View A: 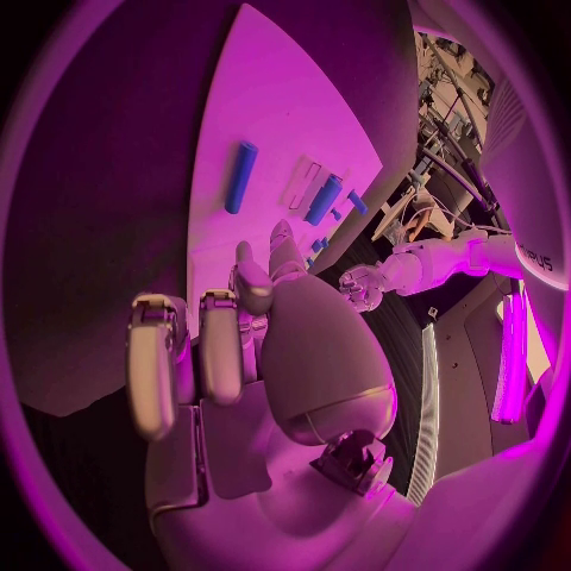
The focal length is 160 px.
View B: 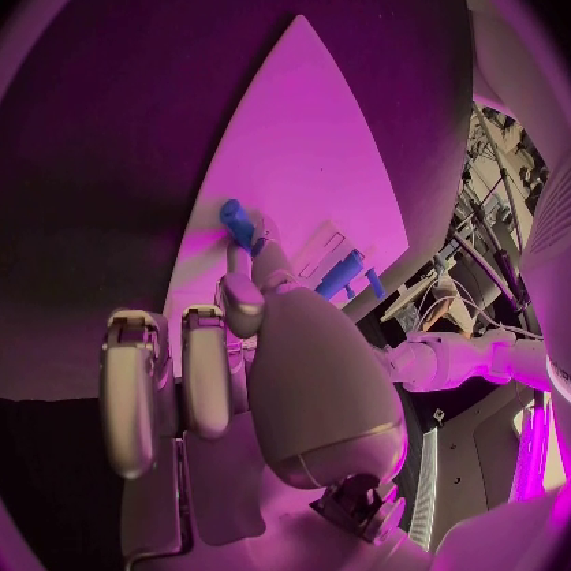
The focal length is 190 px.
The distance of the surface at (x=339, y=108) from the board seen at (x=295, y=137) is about 0.032 m.
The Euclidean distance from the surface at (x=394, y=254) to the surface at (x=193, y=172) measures 0.353 m.
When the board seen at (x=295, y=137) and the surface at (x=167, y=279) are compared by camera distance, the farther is the surface at (x=167, y=279).
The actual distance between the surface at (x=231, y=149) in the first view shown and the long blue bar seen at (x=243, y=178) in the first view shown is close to 0.021 m.
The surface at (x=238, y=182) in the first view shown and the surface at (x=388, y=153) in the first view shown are 0.364 m apart.
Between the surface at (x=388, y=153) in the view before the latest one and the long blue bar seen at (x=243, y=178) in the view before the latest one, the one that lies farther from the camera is the surface at (x=388, y=153) in the view before the latest one.
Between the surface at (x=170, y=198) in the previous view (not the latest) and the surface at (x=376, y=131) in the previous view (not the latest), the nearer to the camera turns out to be the surface at (x=170, y=198) in the previous view (not the latest).
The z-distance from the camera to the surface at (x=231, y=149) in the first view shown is 0.101 m.
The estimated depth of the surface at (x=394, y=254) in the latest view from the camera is 0.324 m.
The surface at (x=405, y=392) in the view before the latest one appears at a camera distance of 1.281 m.
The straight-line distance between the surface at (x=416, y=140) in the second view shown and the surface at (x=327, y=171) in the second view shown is 0.110 m.
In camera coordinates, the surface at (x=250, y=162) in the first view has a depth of 0.104 m.
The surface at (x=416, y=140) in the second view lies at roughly 0.135 m from the camera.
